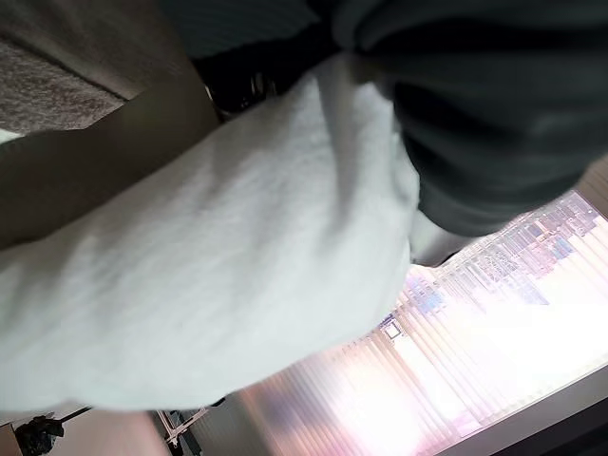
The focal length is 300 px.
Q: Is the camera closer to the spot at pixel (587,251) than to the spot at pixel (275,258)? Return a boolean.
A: False
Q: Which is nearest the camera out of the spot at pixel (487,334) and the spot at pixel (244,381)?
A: spot at pixel (244,381)
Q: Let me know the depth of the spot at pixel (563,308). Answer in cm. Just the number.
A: 115.5
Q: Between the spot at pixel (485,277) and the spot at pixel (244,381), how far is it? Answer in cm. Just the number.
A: 145.9
